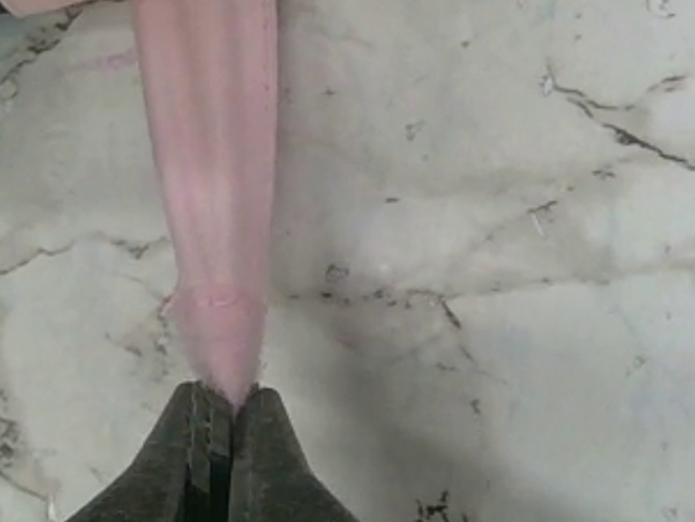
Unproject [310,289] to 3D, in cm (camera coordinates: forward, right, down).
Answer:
(17.2, -0.7, 0.5)

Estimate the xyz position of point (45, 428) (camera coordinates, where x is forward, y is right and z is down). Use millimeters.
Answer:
(190, -59, 32)

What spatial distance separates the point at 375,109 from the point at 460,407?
2.02 inches

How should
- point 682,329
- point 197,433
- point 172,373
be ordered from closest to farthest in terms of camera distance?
1. point 197,433
2. point 682,329
3. point 172,373

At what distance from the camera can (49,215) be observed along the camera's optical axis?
0.191m

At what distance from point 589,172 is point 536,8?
0.028 metres

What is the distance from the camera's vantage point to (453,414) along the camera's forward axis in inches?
6.43

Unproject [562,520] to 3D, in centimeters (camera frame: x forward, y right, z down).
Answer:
(15.7, 3.3, 4.0)

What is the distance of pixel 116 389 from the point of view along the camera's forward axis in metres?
0.185

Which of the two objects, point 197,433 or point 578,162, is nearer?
point 197,433

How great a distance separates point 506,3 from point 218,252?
61mm

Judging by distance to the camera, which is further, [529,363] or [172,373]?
[172,373]

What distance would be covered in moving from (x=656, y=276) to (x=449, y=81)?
45 mm

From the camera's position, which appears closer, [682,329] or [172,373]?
[682,329]

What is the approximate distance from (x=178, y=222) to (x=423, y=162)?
0.042 m

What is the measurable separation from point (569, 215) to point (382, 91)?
0.123ft

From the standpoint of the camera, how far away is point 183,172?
6.55 inches

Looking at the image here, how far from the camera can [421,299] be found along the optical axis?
166mm

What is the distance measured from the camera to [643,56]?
0.156m

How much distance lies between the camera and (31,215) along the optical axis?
19.3cm

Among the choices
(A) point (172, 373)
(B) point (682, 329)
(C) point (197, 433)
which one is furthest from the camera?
(A) point (172, 373)

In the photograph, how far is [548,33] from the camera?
0.161 m

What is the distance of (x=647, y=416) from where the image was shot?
0.153 meters
